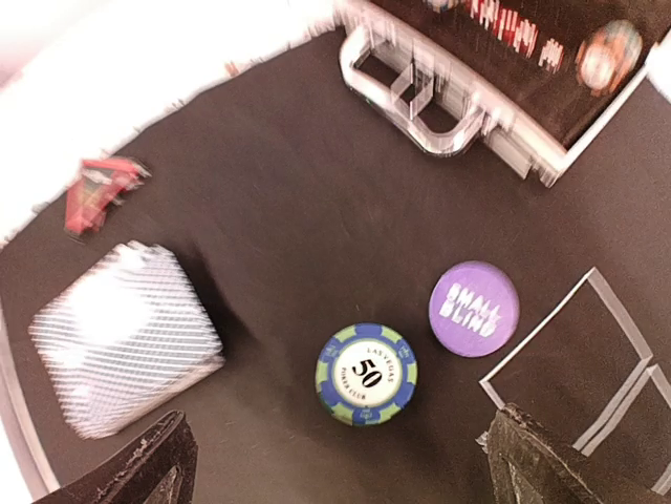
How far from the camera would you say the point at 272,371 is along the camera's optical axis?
0.545 feet

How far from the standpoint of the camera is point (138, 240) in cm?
19.2

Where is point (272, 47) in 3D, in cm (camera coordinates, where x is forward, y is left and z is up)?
(24.3, 5.1, 15.5)

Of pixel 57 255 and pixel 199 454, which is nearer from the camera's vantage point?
pixel 199 454

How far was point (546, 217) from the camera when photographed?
18.7 centimetres

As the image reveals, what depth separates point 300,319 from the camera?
0.174 m

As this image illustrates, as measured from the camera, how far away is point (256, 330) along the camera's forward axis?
17.3cm

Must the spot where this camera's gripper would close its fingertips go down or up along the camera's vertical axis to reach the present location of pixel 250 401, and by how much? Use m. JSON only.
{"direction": "down", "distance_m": 0.022}

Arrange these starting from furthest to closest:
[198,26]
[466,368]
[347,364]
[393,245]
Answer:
1. [198,26]
2. [393,245]
3. [466,368]
4. [347,364]

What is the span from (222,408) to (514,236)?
180mm

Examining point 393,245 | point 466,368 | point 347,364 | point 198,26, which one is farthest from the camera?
point 198,26

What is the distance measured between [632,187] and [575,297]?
10.7 cm

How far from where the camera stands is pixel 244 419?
0.158 meters

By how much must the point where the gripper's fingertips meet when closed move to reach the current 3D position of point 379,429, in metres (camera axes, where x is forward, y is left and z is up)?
(0.062, -0.018, -0.033)

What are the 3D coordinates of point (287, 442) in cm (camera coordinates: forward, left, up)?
(15.4, 2.4, -9.3)

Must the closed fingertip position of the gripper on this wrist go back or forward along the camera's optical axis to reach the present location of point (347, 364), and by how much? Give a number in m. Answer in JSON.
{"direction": "forward", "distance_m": 0.045}

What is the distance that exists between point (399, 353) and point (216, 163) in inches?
6.05

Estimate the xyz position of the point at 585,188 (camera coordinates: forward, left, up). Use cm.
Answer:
(19.3, -16.2, 4.0)

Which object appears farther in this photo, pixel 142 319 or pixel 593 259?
pixel 593 259

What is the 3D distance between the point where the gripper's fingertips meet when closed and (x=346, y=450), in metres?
0.073

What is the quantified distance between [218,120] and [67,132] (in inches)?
5.83

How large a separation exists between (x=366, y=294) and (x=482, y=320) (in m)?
0.061

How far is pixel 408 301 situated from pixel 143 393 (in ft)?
0.446

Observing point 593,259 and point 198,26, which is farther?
point 198,26

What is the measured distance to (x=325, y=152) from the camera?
206 mm

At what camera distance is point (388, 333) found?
14.2 cm

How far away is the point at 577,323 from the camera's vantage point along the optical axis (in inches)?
6.53
